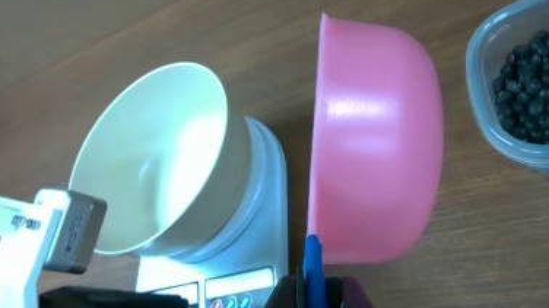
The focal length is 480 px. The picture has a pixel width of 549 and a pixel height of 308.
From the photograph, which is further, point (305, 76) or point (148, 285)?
point (305, 76)

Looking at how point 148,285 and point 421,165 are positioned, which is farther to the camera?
point 148,285

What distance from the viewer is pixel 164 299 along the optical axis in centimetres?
31.9

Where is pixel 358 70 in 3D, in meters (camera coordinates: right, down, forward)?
(0.019, -0.019, 0.105)

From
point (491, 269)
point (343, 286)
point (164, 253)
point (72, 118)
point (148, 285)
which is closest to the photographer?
point (343, 286)

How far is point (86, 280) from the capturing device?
20.41 inches

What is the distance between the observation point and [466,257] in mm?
315

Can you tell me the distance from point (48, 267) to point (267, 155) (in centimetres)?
19.9

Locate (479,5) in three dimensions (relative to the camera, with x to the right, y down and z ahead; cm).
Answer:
(18.0, -13.0, 39.1)

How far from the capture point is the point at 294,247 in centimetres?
39.2

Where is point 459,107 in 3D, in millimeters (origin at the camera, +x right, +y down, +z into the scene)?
(148, -37, 364)

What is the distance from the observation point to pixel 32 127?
2.418 feet

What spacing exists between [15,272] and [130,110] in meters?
0.212

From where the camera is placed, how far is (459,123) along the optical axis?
1.173 feet

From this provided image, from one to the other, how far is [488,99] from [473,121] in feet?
0.254

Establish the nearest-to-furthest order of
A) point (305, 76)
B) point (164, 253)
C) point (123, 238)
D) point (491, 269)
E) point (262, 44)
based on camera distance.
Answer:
point (491, 269)
point (164, 253)
point (123, 238)
point (305, 76)
point (262, 44)

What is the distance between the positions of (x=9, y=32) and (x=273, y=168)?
54.8 centimetres

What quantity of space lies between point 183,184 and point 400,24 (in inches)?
9.88

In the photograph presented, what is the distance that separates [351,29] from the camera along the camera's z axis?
0.113 meters

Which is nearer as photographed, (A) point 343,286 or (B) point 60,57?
(A) point 343,286

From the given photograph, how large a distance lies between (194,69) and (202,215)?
126 millimetres

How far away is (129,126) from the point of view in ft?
1.472

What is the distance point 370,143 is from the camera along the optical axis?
0.101m
